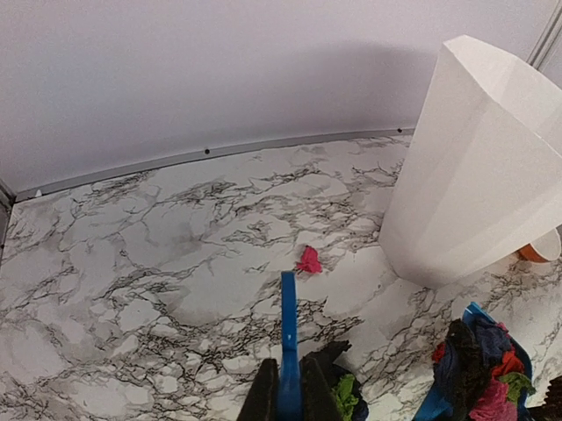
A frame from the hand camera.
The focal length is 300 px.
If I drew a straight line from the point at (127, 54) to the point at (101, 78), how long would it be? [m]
0.055 meters

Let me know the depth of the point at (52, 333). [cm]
29.8 centimeters

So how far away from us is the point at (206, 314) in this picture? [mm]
348 millimeters

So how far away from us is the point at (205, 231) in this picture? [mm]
412 millimeters

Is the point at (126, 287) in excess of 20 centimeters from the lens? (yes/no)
Yes

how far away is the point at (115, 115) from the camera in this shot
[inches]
15.5 inches

